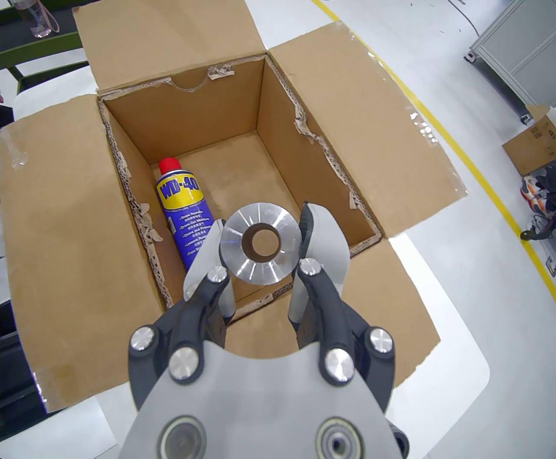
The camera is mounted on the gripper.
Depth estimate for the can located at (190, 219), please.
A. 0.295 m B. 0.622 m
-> A. 0.295 m
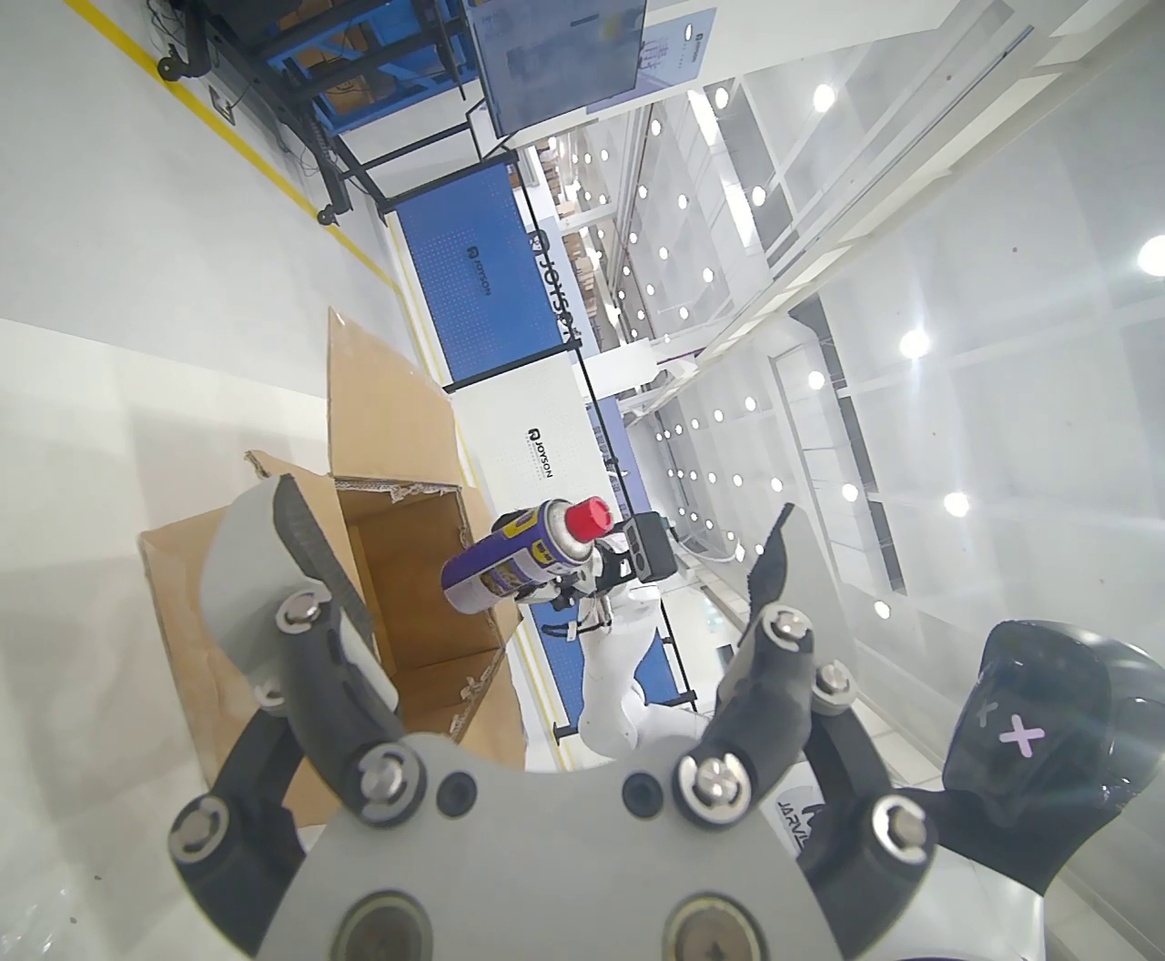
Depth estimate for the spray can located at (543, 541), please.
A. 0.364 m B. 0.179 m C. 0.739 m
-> A. 0.364 m
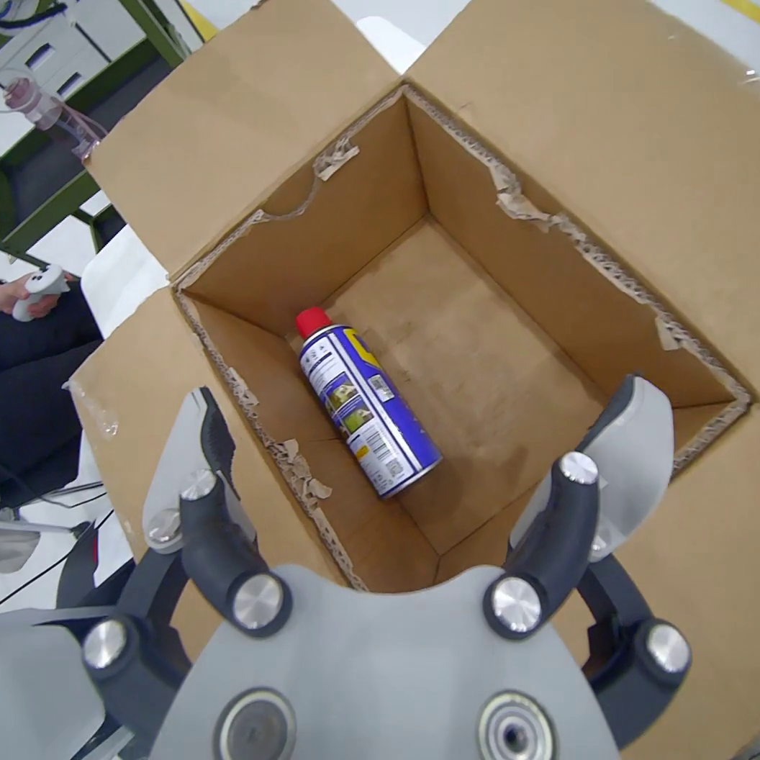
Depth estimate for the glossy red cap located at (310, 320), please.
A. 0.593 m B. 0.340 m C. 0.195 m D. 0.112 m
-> B. 0.340 m
